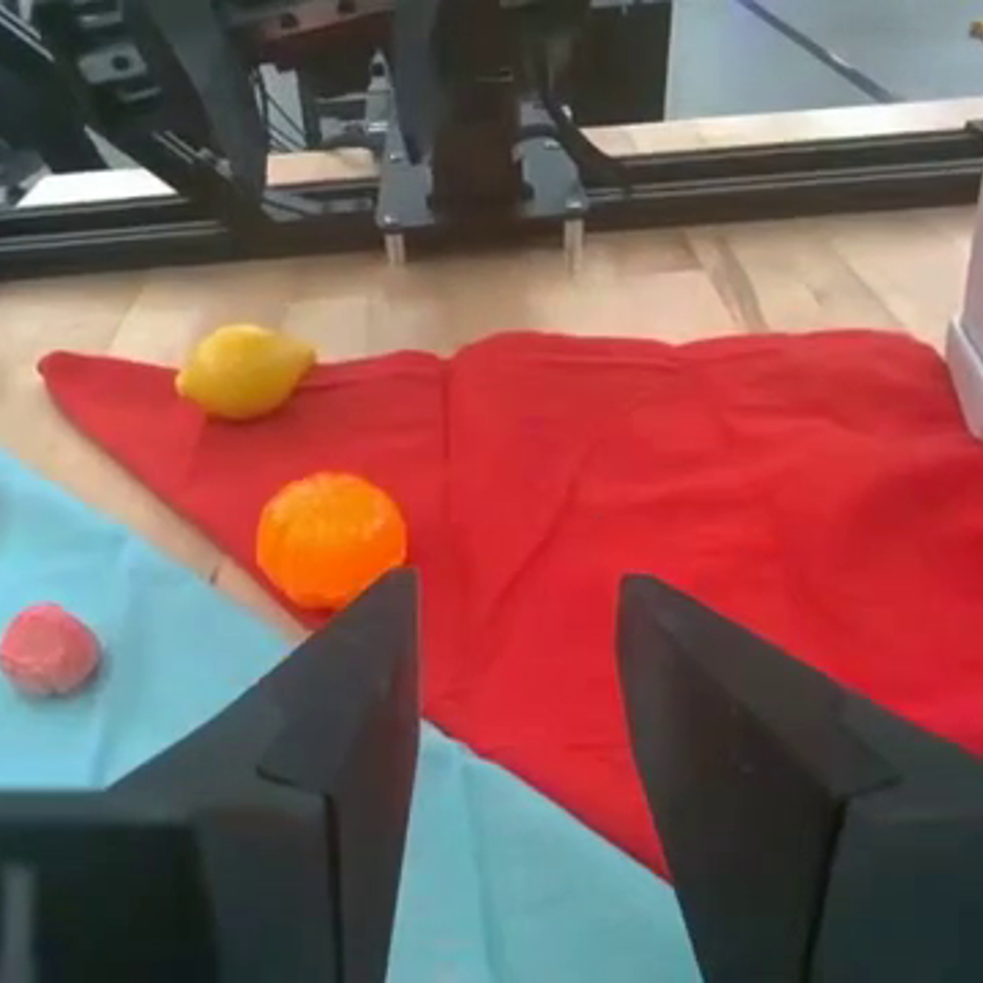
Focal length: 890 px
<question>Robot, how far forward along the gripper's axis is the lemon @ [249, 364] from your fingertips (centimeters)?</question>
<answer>About 29.1 centimeters, forward only.</answer>
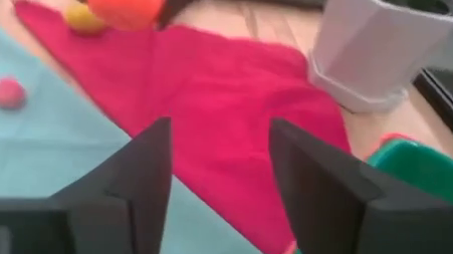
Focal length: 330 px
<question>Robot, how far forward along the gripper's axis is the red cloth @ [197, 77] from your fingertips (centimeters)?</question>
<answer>About 28.5 centimeters, forward only.</answer>
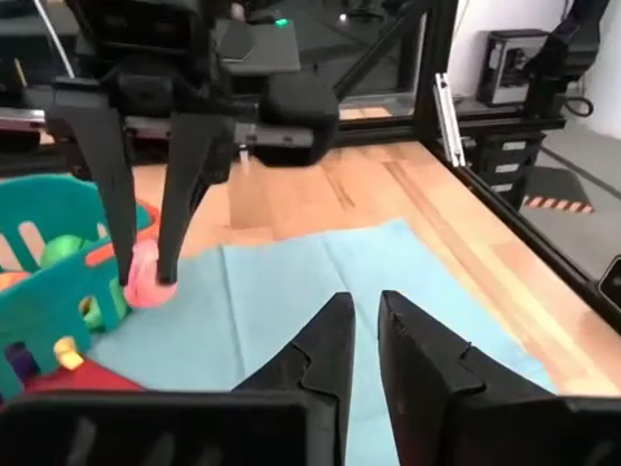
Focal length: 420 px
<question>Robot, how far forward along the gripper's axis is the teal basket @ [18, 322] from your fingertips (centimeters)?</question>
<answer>About 13.6 centimeters, forward only.</answer>
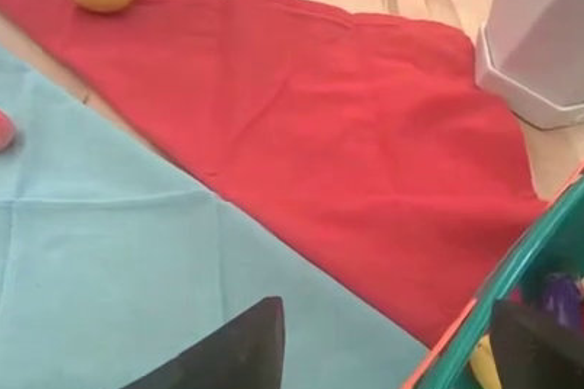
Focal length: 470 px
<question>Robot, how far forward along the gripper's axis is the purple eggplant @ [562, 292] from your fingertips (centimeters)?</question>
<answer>About 14.6 centimeters, forward only.</answer>
